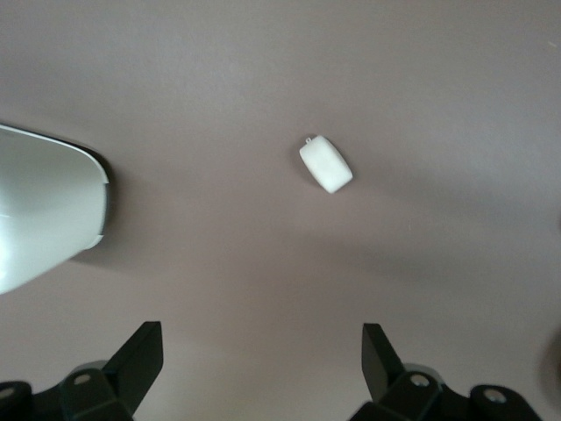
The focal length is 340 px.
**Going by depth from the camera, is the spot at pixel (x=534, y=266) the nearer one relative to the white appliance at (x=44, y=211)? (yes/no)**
No

